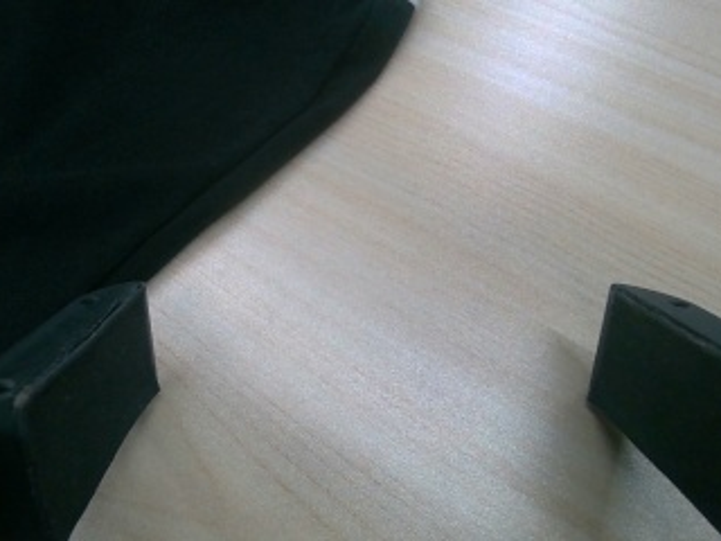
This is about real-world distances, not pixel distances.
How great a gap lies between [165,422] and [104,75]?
10.5cm

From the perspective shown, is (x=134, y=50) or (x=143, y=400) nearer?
(x=143, y=400)

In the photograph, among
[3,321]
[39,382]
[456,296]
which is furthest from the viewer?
[456,296]

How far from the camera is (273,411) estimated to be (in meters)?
0.102

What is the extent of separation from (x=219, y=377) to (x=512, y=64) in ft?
0.415

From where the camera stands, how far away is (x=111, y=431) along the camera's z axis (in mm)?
72

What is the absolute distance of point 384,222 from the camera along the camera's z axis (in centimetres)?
12.5

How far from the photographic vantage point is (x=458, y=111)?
144 mm

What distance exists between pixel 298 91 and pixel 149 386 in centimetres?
9.2

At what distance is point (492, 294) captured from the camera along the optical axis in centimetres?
11.8

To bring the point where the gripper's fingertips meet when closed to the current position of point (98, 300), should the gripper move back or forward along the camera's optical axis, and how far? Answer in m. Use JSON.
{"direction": "back", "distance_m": 0.037}

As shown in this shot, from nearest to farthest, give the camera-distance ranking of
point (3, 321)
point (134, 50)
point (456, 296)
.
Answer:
point (3, 321) → point (456, 296) → point (134, 50)

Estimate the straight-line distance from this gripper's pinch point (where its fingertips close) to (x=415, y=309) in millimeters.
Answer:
12

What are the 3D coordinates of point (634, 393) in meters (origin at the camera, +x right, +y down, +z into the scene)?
(0.045, 0.020, 0.083)

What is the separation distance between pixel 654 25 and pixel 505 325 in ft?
0.406

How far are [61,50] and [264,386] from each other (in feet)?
0.399

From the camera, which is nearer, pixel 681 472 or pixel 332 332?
pixel 681 472

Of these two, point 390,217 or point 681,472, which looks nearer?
point 681,472

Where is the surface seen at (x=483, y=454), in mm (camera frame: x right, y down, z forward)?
(25, 37, 101)

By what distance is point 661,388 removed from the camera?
0.077m

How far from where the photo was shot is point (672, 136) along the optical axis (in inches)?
5.69

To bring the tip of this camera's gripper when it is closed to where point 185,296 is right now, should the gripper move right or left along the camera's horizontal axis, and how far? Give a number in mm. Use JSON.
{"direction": "left", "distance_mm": 42}

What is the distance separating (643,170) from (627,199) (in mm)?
12

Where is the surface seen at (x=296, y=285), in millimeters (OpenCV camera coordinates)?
(-15, 3, 116)

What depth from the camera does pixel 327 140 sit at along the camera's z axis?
0.136 metres

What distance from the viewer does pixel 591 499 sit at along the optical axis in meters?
0.099

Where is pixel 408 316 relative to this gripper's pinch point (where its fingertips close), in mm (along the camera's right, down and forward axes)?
(10, 2, 1)
